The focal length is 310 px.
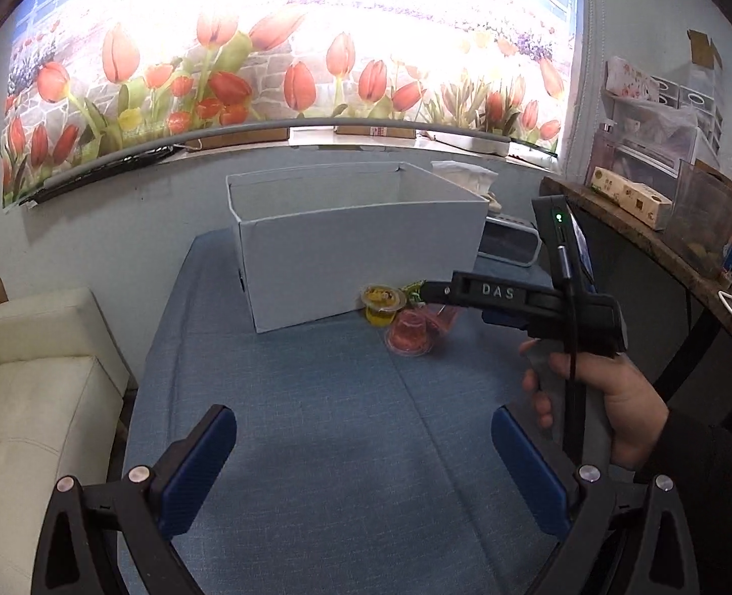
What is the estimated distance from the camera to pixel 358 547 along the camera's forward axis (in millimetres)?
149

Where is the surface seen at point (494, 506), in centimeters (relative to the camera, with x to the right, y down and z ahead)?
(9.3, 14.8, 17.3)

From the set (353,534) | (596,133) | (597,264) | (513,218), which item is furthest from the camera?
(597,264)

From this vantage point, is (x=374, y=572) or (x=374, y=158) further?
(x=374, y=158)

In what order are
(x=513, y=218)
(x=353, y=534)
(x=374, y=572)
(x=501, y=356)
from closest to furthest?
(x=374, y=572)
(x=353, y=534)
(x=501, y=356)
(x=513, y=218)

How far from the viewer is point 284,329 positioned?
0.311 meters

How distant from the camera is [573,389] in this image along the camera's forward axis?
17.3 cm

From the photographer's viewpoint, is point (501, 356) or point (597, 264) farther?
point (597, 264)

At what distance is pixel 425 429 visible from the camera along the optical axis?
22.8 centimetres

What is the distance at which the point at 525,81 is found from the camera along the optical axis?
58.6 centimetres

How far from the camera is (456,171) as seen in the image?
0.482m

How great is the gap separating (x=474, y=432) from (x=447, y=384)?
5.4 centimetres

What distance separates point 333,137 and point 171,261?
18.47 inches

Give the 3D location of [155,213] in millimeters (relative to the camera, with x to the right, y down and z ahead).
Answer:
(-448, -186, 538)

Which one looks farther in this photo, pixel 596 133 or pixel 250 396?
pixel 596 133

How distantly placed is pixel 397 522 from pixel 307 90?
640 mm

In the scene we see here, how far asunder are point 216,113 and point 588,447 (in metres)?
0.681

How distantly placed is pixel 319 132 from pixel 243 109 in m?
0.303

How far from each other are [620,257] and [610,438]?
1.302 m

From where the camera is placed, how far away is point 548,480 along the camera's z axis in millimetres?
63

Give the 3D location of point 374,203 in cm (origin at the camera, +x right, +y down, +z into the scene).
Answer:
(1.4, -15.7, 50.5)

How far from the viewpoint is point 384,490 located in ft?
0.607

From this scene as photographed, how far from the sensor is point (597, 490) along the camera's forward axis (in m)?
0.052
